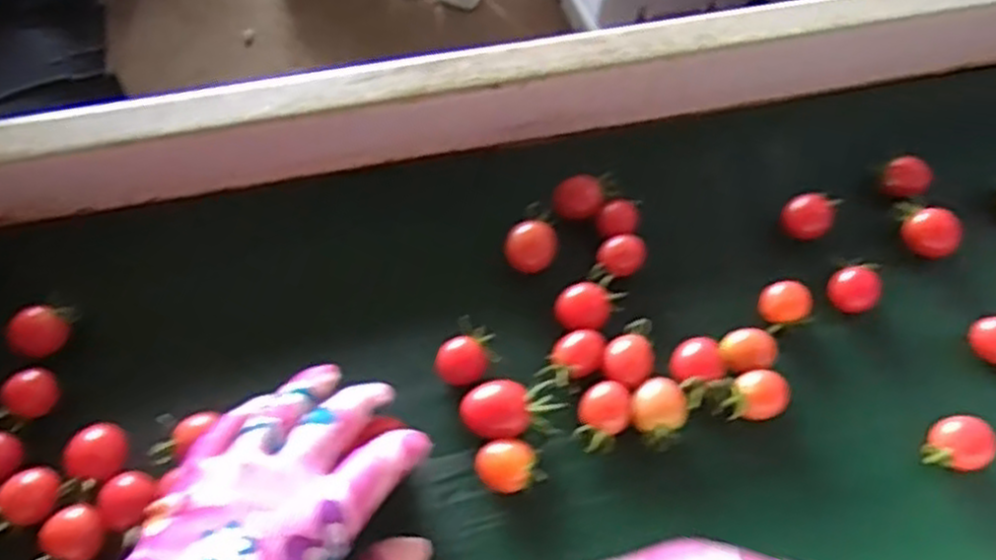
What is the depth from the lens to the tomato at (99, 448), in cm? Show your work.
Edges: (63, 451), (128, 451)
Physical span across the view ≈ 3.1 cm
Apparent span = 128 - 63 = 65 px
Focal length ≈ 790 px
Distance from the camera = focal length * physical span / apparent span = 790 * 3.1 / 65 = 37.7 cm
